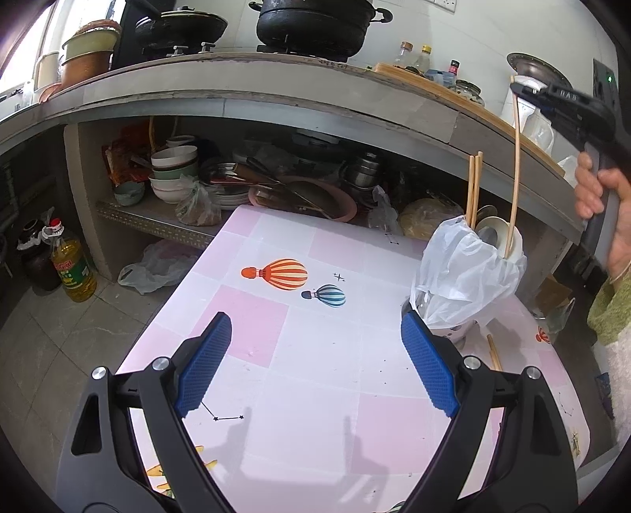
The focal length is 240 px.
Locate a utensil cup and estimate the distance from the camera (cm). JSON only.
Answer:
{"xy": [460, 332], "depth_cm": 26.6}

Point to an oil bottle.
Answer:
(73, 264)

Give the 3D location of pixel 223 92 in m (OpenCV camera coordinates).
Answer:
(-0.143, -0.241, 0.293)

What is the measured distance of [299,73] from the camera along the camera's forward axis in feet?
0.886

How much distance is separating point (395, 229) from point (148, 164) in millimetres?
865

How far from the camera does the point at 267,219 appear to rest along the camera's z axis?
0.422 m

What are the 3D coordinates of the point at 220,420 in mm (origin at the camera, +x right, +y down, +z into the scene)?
(-90, 157, 170)

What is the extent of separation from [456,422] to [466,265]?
0.216m

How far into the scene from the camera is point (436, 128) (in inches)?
11.26

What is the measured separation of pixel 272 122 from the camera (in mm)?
359

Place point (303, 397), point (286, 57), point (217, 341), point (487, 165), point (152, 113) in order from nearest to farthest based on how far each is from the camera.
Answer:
point (217, 341) → point (303, 397) → point (286, 57) → point (487, 165) → point (152, 113)

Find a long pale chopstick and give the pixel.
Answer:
(517, 166)

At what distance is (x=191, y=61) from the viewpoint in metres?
0.260

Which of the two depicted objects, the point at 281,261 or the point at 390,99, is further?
the point at 281,261

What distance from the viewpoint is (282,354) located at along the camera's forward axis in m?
0.248

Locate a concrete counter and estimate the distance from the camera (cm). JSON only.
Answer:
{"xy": [276, 91], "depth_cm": 28.7}

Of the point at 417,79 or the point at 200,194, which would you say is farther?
the point at 200,194

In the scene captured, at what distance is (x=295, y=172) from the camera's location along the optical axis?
0.716 meters

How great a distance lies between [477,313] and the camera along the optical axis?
215 millimetres

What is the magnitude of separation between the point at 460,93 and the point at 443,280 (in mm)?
592

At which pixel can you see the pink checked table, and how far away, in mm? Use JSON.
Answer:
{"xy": [316, 379], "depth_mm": 232}

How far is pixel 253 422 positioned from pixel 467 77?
3.583ft

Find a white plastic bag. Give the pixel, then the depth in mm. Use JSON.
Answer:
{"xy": [465, 276], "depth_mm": 223}
